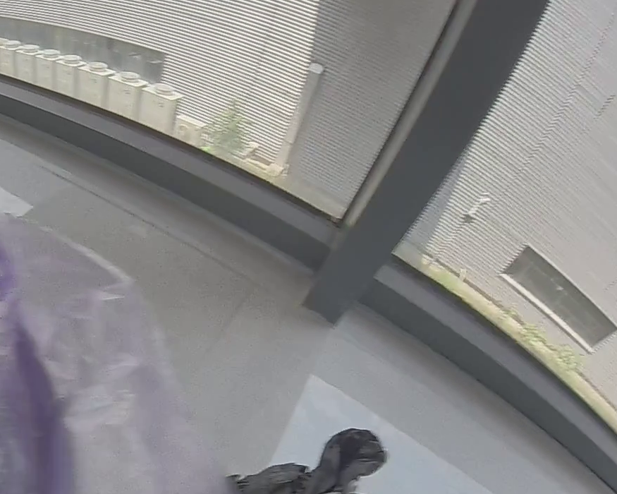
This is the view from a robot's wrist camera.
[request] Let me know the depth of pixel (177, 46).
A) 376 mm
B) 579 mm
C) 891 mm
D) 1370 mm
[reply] B) 579 mm
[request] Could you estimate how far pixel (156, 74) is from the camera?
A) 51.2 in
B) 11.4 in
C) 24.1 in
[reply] C) 24.1 in
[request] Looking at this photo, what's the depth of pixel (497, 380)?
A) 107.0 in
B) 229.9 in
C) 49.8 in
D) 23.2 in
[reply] D) 23.2 in
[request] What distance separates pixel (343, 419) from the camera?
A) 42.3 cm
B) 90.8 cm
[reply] A) 42.3 cm
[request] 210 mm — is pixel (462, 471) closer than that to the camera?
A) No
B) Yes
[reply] A) No
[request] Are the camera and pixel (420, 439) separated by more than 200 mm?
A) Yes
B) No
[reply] A) Yes
